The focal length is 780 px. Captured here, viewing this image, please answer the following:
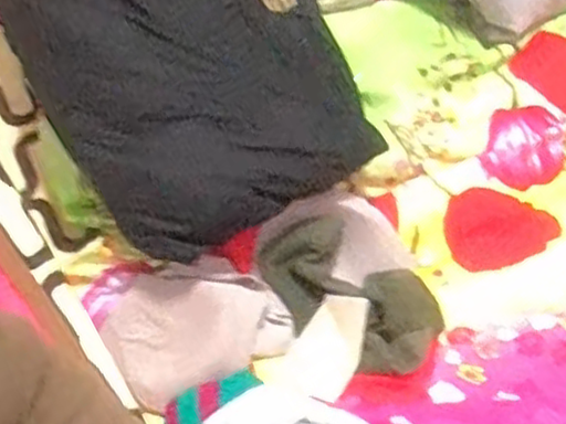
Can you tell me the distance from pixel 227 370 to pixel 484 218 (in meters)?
0.359

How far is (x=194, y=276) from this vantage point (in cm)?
86.9

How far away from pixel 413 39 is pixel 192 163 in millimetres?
410

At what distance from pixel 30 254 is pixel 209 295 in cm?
21.9

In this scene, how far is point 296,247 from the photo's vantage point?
88.2 centimetres

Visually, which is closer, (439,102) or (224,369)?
(224,369)

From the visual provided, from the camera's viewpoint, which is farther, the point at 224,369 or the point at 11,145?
the point at 11,145

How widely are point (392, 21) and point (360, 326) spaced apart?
494 mm

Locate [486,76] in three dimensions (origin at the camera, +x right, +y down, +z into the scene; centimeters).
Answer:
(27.4, -18.2, 104.8)

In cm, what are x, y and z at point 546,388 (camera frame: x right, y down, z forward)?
(24.1, 16.2, 71.6)

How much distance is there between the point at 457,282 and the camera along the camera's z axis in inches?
35.35

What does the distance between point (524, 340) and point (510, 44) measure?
46.8 cm

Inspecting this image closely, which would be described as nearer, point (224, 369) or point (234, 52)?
point (224, 369)

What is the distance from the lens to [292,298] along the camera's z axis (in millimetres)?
894

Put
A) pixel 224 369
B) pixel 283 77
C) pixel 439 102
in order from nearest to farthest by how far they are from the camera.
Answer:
pixel 224 369 < pixel 283 77 < pixel 439 102

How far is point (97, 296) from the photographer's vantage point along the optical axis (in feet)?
2.965

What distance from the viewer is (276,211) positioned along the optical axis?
0.863 metres

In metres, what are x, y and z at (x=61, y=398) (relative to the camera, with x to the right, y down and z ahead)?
(-0.093, 0.078, 0.325)

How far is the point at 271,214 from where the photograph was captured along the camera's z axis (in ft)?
2.832

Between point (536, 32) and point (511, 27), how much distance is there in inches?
1.40

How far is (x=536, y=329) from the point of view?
782 millimetres

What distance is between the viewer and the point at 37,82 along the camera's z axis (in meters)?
1.046

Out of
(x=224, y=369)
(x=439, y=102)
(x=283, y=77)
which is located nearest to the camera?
(x=224, y=369)
